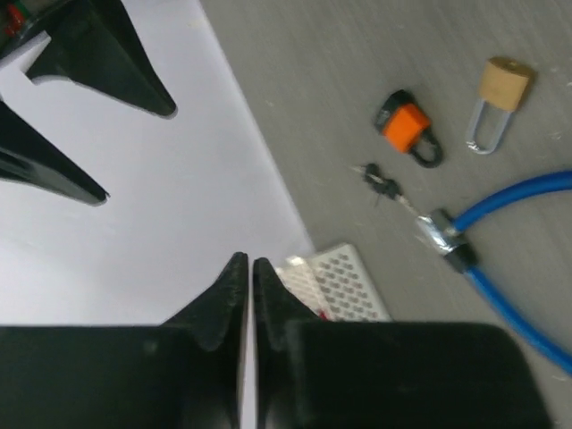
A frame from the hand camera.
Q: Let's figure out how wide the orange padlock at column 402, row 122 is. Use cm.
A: 3.8
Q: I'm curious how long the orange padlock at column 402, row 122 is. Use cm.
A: 7.2
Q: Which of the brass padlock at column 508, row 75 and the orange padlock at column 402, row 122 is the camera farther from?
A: orange padlock
